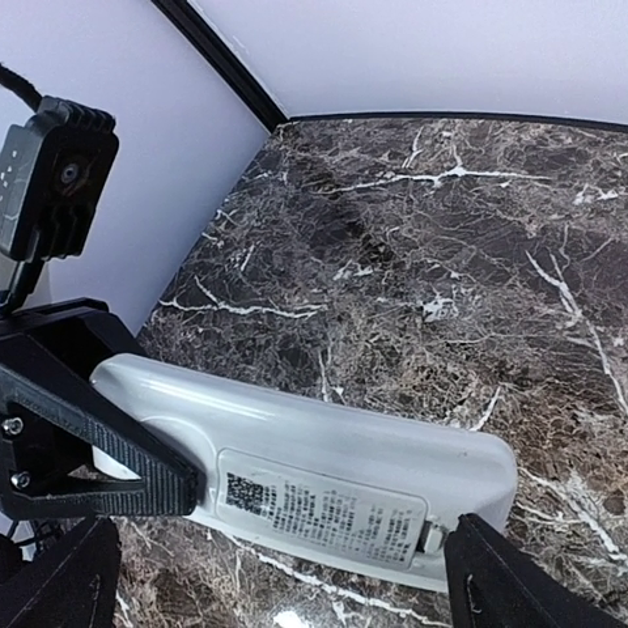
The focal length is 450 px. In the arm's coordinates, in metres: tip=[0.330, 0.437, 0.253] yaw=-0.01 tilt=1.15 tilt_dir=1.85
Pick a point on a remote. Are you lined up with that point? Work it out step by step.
Remote: pixel (335, 438)
Going straight down, the gripper lands at: (324, 548)
Error right in the image ≈ 0.011 m
Error up in the image ≈ 0.025 m
Image right, in the arm's axes = (cos(yaw), sin(yaw)) = (cos(-0.01), sin(-0.01)) = (1.000, -0.010)
Image up, in the arm's axes = (-sin(yaw), cos(yaw)) = (0.010, 1.000)
Move = error right * image right + error up * image up = 0.011 * (1.000, -0.010) + 0.025 * (0.010, 1.000) = (0.011, 0.025) m
New position = tip + move = (0.330, 0.437) + (0.011, 0.025) = (0.341, 0.462) m
Distance to move = sqrt(0.011^2 + 0.025^2) = 0.027 m
Lined up (within 0.02 m)? 0.027 >= 0.02, so no
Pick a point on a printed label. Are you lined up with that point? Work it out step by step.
Printed label: pixel (322, 504)
Going straight down, the gripper lands at: (324, 548)
Error right in the image ≈ 0.003 m
Error up in the image ≈ 0.011 m
Image right, in the arm's axes = (cos(yaw), sin(yaw)) = (cos(-0.01), sin(-0.01)) = (1.000, -0.010)
Image up, in the arm's axes = (-sin(yaw), cos(yaw)) = (0.010, 1.000)
Move = error right * image right + error up * image up = 0.003 * (1.000, -0.010) + 0.011 * (0.010, 1.000) = (0.003, 0.011) m
New position = tip + move = (0.330, 0.437) + (0.003, 0.011) = (0.333, 0.448) m
Distance to move = sqrt(0.003^2 + 0.011^2) = 0.011 m
Lined up (within 0.02 m)? 0.011 < 0.02, so yes
